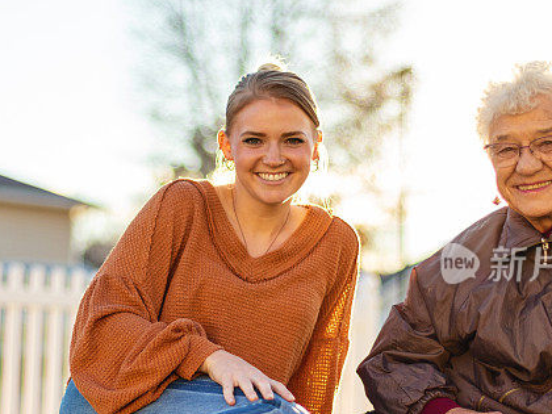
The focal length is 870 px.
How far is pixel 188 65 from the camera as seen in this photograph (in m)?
17.1

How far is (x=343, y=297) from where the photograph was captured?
3.51 metres

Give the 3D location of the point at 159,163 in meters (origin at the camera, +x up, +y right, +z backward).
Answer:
(0.86, -2.31, -17.18)

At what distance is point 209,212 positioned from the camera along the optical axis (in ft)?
10.9

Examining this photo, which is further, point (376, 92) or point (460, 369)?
point (376, 92)

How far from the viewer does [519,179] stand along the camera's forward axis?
10.4 feet

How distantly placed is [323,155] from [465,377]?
107 centimetres

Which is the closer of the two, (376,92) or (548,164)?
(548,164)

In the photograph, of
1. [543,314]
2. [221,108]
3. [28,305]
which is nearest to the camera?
[543,314]

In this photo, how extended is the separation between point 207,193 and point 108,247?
3368 centimetres

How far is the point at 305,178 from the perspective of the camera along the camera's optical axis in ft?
11.1

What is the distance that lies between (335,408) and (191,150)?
10471 millimetres

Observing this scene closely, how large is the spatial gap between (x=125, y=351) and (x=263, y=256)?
69 centimetres

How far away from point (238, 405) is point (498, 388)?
1086 mm

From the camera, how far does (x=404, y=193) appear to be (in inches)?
693

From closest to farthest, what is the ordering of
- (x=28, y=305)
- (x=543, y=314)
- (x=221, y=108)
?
(x=543, y=314) → (x=28, y=305) → (x=221, y=108)

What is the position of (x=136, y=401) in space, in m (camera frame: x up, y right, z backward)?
(-0.65, -0.47, -2.84)

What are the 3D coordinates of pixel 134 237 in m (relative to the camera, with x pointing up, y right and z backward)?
(-0.11, -0.51, -3.12)

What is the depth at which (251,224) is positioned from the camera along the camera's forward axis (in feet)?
11.0

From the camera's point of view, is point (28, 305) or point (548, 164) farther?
point (28, 305)

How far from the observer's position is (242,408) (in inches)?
102

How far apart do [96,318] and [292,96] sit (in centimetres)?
110

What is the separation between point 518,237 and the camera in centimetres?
324
